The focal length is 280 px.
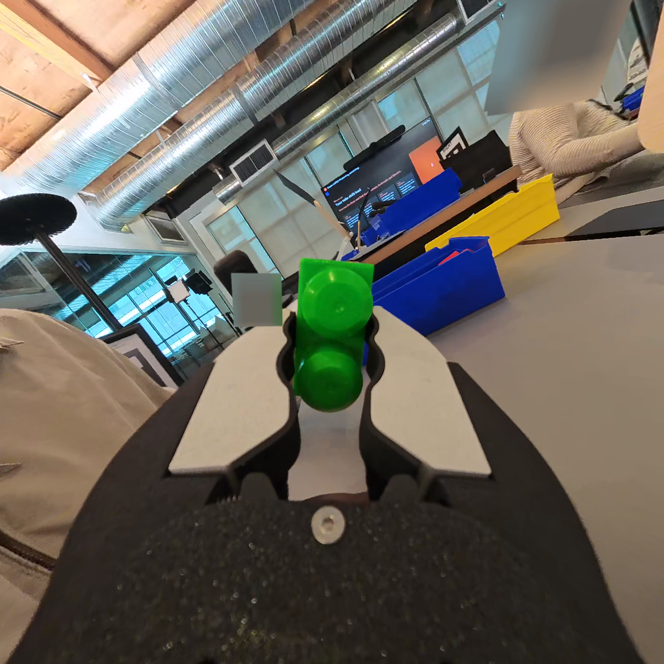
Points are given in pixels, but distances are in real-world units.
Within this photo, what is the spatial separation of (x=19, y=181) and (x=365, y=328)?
3.762 m

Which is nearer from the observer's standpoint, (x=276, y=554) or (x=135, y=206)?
(x=276, y=554)

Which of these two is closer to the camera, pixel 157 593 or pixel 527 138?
pixel 157 593

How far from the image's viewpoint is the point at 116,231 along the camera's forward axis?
3.464 m

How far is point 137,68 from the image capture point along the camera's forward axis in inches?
84.54

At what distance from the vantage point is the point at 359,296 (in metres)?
0.101

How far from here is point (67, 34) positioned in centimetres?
210.4

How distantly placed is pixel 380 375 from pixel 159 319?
545.3cm

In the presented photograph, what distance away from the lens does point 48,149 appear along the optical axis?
7.594ft

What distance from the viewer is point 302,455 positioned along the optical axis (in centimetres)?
37.5

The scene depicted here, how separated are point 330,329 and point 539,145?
1.387m

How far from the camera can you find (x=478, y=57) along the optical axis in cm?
413.5

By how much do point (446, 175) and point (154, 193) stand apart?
3.571m

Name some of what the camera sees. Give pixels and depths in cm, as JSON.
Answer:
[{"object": "green block", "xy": [334, 323], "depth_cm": 10.3}, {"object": "blue bin", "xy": [442, 287], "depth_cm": 45.6}]

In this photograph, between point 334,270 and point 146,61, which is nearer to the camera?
point 334,270

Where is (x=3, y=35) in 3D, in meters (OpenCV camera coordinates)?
(-2.266, -2.044, 1.921)

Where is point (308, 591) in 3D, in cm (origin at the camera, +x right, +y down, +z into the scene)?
(-0.4, 3.9, 4.2)

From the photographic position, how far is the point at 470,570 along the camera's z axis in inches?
1.73
